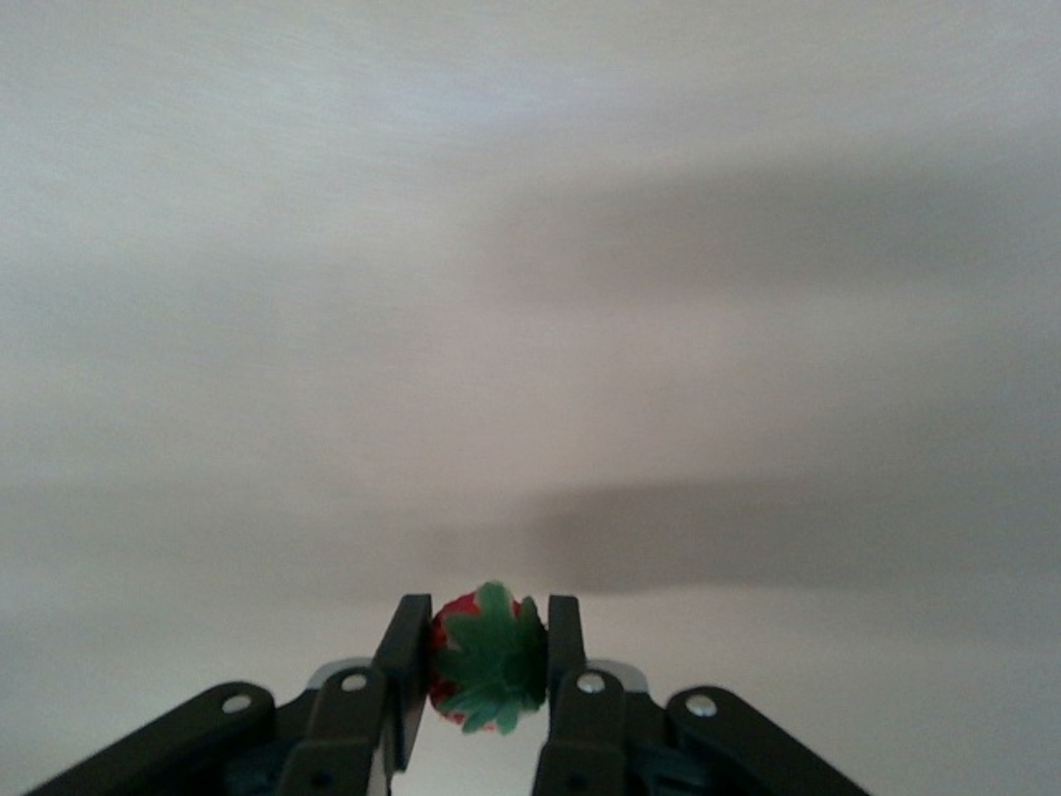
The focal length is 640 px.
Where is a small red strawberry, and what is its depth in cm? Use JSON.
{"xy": [488, 637], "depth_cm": 13.8}
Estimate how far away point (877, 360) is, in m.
0.171
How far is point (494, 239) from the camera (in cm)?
17.4
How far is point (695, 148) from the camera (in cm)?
16.0
